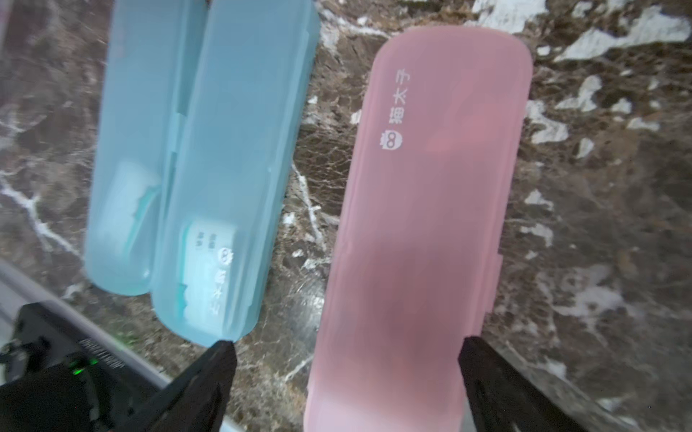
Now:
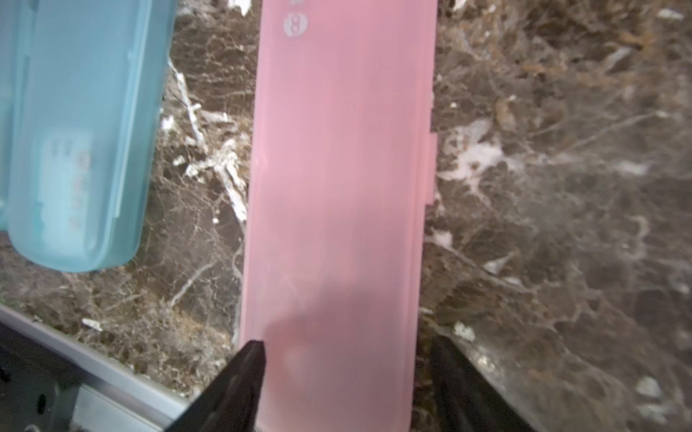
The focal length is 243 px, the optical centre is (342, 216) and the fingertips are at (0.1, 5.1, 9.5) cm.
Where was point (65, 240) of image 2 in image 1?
[206, 320]
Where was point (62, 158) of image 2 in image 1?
[206, 250]
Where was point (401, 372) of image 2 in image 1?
out of view
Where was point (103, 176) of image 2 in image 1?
[241, 267]
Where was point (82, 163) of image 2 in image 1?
[224, 258]
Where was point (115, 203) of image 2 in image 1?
[249, 292]
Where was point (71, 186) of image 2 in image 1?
[213, 275]
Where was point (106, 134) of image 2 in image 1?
[245, 231]
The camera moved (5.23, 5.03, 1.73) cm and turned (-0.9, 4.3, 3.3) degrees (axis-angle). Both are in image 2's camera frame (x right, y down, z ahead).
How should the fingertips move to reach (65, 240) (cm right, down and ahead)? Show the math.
Same point in image 1: (206, 320)
Lens distortion: small
Corrected for the turn = (206, 320) rotated by (0.9, -4.3, -3.3) degrees = (189, 329)
Shift in x = 189 - 65 = 124 px
Pixels from centre = 189 - 342 = -153 px
Depth = (focal length * move right - pixels from centre * move ahead) / shift = (243 * 5.23 - (-153) * 1.73) / 124 = (1270.89 - (-264.69)) / 124 = 1535.58 / 124 = 12.4 cm
Right of the camera = (x - centre x) * depth / focal length = (65 - 342) * 12.4 / 243 = -14.1 cm
Down from the camera = (y - centre y) * depth / focal length = (240 - 216) * 12.4 / 243 = 1.2 cm
Offset = (right, down, depth) - fingertips = (-14.1, 1.2, 12.4) - (0.1, 5.1, 9.5) = (-14.2, -3.9, 2.9) cm
Would closing now pinch that exact spot? no
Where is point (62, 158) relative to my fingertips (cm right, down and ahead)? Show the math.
Same point in image 1: (206, 250)
Lens distortion: small
Corrected for the turn = (206, 250) rotated by (0.9, -4.3, -3.3) degrees = (184, 256)
Shift in x = 184 - 62 = 122 px
Pixels from centre = 184 - 342 = -158 px
Depth = (focal length * move right - pixels from centre * move ahead) / shift = (243 * 5.23 - (-158) * 1.73) / 122 = (1270.89 - (-273.34)) / 122 = 1544.23 / 122 = 12.7 cm
Right of the camera ~ -14.7 cm
Down from the camera ~ -2.8 cm
Offset = (right, down, depth) - fingertips = (-14.7, -2.8, 12.7) - (0.1, 5.1, 9.5) = (-14.8, -7.9, 3.2) cm
Would closing now pinch that exact spot? no
